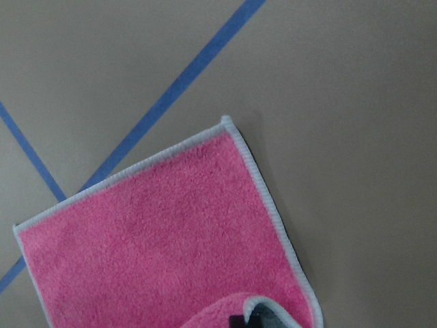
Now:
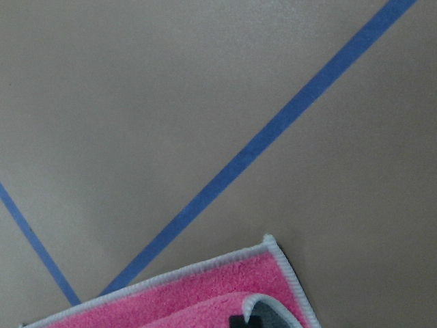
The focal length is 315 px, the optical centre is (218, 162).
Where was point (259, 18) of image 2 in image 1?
out of view
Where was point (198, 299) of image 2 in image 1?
[168, 183]
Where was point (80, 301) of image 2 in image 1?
[65, 196]
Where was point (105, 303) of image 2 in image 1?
[87, 196]
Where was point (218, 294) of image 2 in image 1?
[186, 176]
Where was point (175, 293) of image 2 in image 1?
[148, 179]
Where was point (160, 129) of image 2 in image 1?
[136, 28]
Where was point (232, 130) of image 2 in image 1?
[200, 24]
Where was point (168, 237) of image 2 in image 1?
[142, 129]
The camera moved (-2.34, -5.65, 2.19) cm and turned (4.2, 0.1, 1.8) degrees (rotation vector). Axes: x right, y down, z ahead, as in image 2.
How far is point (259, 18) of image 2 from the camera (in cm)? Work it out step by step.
Match in image 1: out of view, so can't triangulate
Depth by eye ~ 18.6 cm
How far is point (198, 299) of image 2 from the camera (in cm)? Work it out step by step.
Match in image 1: (168, 183)
Lens distortion: small
Corrected for the turn = (168, 183) rotated by (-4.2, -0.1, -1.8) degrees = (168, 208)
Parallax in y = 208 - 299 = -91 px
Pixels from centre = 208 - 162 = 46 px
Depth = (focal length * move down - pixels from centre * move ahead) / parallax = (315 * (-5.65) - 46 * 2.19) / (-91) = (-1779.75 - 100.74) / (-91) = -1880.49 / (-91) = 20.7 cm
